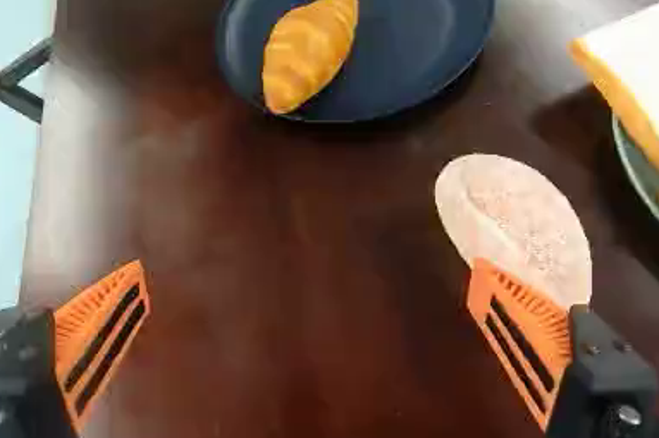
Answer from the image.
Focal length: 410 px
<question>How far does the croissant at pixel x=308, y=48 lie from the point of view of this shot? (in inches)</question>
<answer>I'd estimate 12.9 inches.</answer>
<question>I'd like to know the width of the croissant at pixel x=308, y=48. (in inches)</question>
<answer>About 2.6 inches, judging by the image.</answer>
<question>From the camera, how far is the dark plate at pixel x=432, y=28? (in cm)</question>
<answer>The depth is 37.1 centimetres.</answer>
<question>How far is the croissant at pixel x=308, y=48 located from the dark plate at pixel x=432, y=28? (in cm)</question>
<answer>About 12.5 centimetres, straight-line.</answer>
